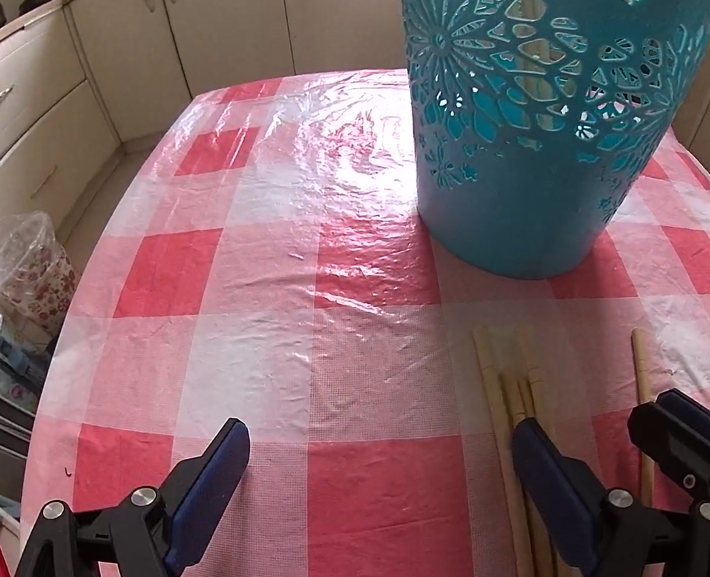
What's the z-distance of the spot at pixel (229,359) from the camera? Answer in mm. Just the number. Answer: 139
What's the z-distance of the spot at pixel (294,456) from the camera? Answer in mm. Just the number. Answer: 114
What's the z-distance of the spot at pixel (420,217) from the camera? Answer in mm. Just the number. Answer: 181
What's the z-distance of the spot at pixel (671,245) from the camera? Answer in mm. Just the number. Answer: 162
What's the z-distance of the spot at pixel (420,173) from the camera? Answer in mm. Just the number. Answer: 157
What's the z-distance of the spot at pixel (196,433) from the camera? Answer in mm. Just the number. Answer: 120
